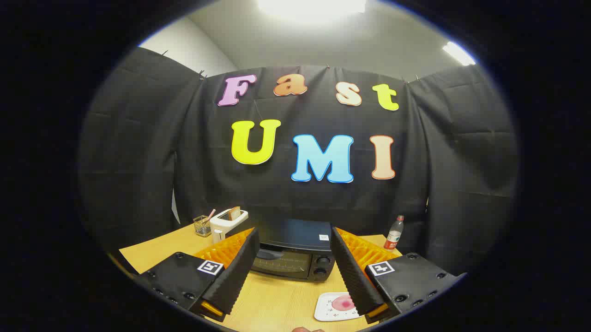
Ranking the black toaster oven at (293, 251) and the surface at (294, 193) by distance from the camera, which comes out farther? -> the surface at (294, 193)
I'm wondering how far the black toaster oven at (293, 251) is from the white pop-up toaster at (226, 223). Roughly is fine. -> roughly 316 mm
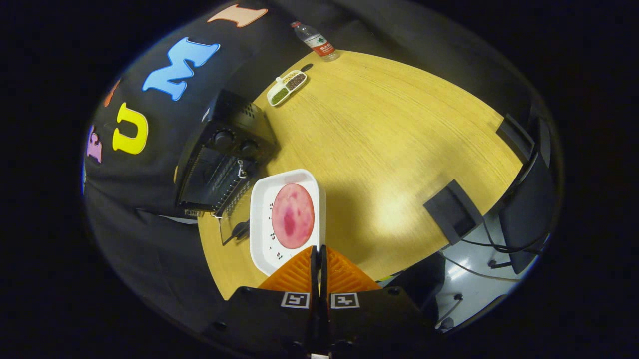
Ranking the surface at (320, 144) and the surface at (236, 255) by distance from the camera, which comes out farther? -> the surface at (236, 255)
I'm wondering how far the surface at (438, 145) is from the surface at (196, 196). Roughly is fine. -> roughly 622 mm
